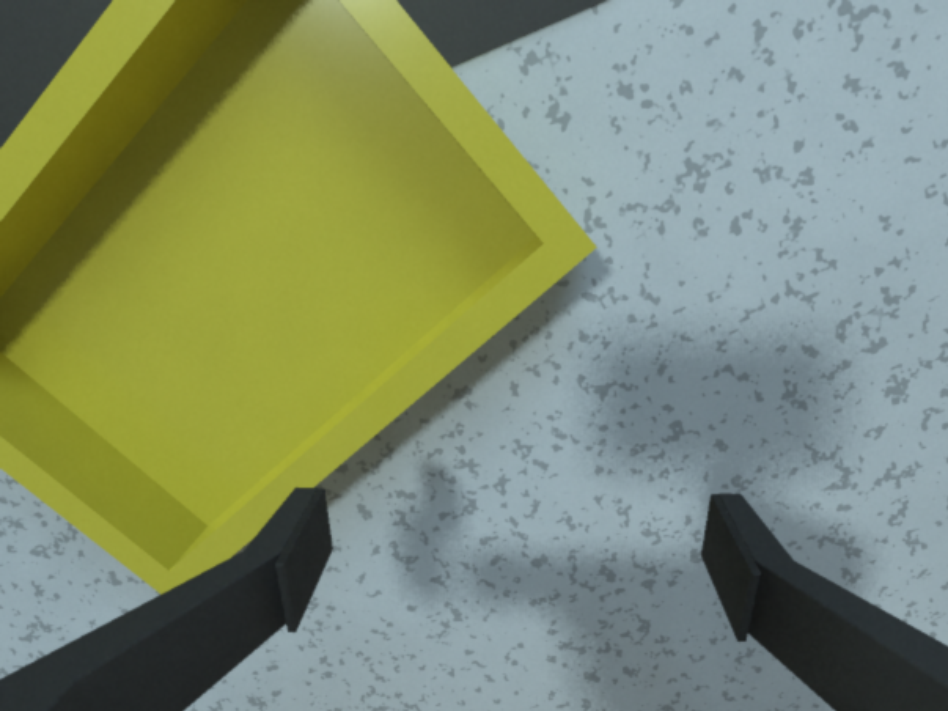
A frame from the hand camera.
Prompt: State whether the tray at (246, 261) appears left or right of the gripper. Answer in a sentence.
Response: With the gripper as reference, the tray at (246, 261) sits to the left.

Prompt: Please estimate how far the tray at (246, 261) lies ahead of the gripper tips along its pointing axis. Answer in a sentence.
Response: Along where the gripper points, the separation between its tips and the tray at (246, 261) is 4.9 centimetres.

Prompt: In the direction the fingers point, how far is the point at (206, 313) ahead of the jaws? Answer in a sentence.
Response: The gripper's remaining advance to be level with the point at (206, 313) is 4.9 centimetres.

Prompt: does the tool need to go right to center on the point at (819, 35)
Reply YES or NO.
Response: YES

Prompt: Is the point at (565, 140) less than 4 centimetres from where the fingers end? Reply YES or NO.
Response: NO

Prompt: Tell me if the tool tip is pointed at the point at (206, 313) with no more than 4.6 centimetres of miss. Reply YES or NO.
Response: NO

